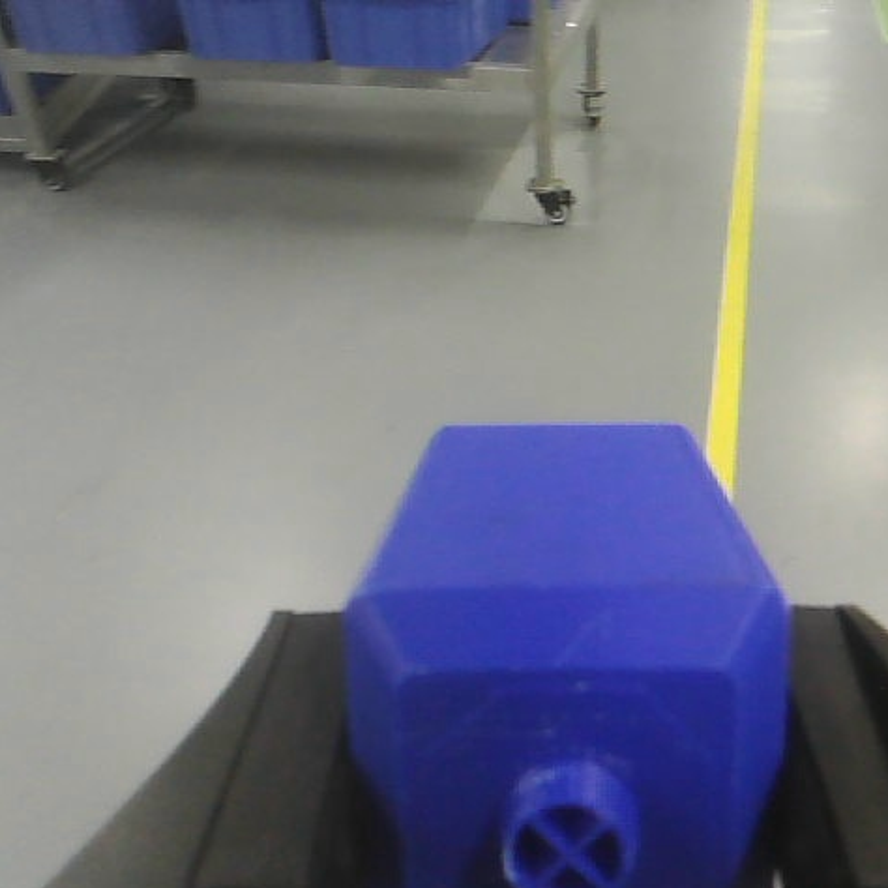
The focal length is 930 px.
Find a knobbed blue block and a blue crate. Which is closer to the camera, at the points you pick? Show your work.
Knobbed blue block: at (568, 619), depth ≈ 8.8 cm
Blue crate: at (225, 29), depth ≈ 227.2 cm
Depths: 8.8 < 227.2
Closer: knobbed blue block
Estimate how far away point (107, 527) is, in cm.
158.4
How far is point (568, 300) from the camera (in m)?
2.152
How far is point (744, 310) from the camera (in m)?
2.099
